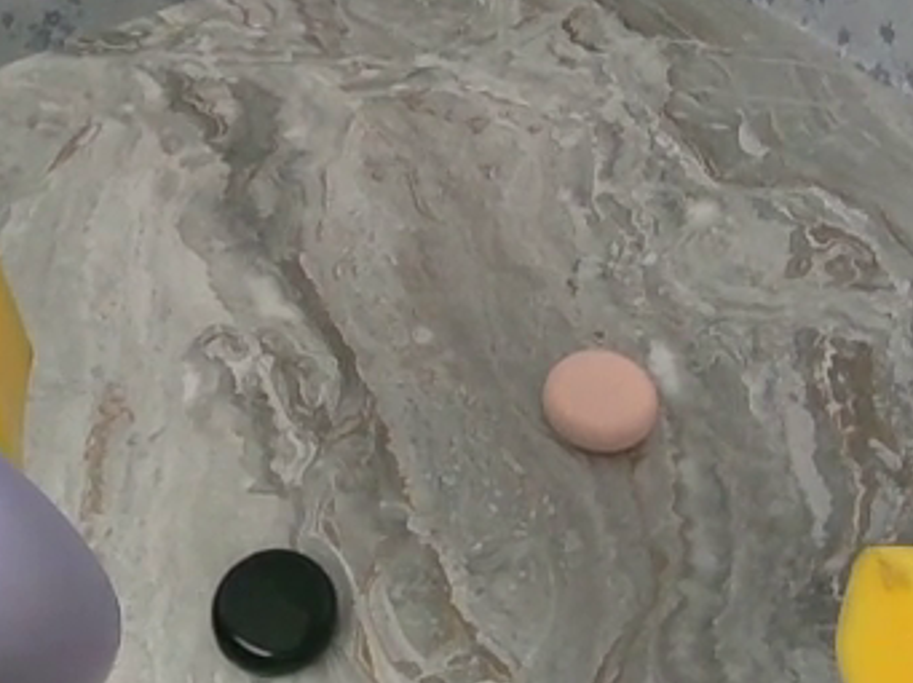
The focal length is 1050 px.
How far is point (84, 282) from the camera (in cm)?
56.3
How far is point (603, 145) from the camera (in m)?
0.61
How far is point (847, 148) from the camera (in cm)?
58.9
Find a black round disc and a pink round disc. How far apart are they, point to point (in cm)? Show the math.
Black round disc: at (271, 612), depth: about 39.9 cm
Pink round disc: at (603, 400), depth: about 45.7 cm
Gap in the image plane: about 15.9 cm
Depth gap = 45.7 - 39.9 = 5.8 cm
Total distance = sqrt(gap in the image plane^2 + depth gap^2) = sqrt(15.9^2 + 5.8^2) = 16.9 cm
